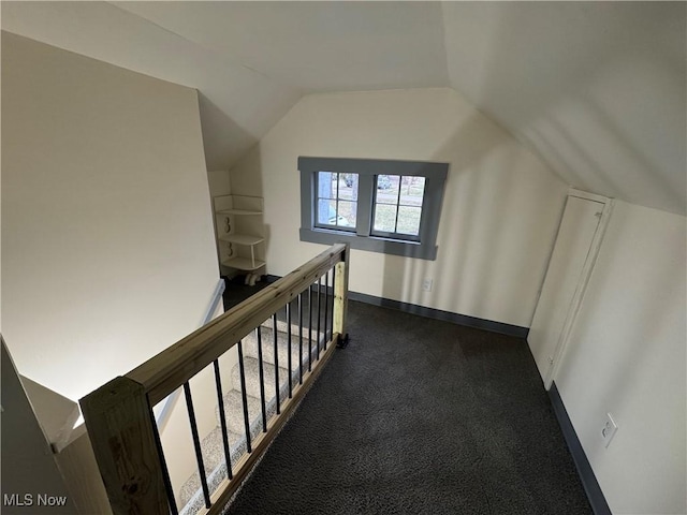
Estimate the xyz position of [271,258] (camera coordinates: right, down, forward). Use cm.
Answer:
(-87, 1, 338)

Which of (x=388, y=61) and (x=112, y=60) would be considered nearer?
(x=112, y=60)

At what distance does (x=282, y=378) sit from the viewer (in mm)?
2125

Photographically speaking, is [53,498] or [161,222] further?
[161,222]

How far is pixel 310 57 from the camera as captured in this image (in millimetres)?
1760

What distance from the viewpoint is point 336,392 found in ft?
5.78

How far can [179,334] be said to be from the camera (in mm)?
2043

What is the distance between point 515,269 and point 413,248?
33.9 inches

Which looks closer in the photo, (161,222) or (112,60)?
(112,60)

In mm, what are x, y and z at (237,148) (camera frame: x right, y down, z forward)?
(-1061, -1093, 2818)

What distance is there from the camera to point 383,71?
1.91 m

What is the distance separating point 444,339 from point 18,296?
8.63 ft

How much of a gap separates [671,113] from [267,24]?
1.57 metres

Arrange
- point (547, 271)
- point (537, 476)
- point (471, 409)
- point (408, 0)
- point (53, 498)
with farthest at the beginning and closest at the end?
point (547, 271) > point (471, 409) > point (537, 476) > point (408, 0) > point (53, 498)

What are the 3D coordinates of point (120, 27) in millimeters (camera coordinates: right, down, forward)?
(-1025, -1059, 1292)

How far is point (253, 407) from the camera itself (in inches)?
81.8

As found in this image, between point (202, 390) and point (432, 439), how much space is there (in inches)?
71.3

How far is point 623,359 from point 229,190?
11.4ft

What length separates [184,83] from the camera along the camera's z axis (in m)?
1.77

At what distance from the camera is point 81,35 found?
1233 millimetres

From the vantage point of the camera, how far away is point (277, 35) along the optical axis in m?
1.49

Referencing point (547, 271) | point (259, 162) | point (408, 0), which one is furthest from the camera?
point (259, 162)

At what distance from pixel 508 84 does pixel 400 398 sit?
1774 millimetres
